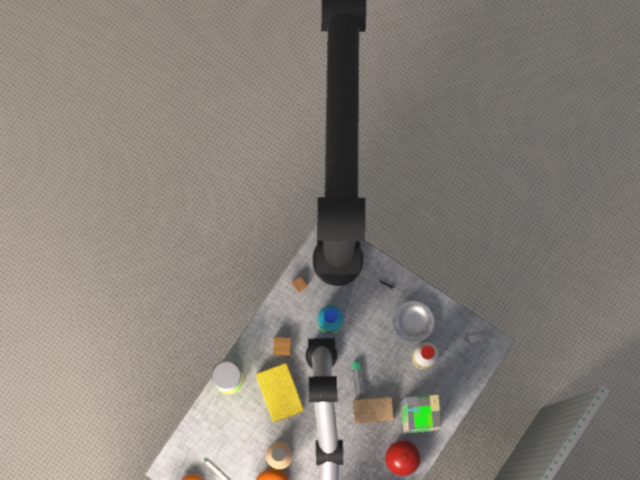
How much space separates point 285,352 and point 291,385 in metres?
0.074

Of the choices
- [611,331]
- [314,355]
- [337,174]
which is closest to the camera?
[337,174]

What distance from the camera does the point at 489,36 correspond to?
4.834 m

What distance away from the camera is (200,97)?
480.5 centimetres

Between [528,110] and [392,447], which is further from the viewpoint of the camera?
[528,110]

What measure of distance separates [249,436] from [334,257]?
47.4cm

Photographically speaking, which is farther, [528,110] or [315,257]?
[528,110]

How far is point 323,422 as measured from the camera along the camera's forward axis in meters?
3.514

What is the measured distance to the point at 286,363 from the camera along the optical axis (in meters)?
3.743

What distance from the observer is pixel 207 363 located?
15.399 ft

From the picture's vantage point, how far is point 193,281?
4727mm

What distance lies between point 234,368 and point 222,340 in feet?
3.442

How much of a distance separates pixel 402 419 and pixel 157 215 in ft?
4.212

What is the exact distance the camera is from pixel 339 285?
12.447 feet

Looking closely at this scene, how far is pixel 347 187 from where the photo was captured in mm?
3360

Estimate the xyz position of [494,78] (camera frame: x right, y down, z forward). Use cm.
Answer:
(49.6, -45.9, 481.6)

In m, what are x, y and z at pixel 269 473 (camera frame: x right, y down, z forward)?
(-0.110, 0.507, 3.683)
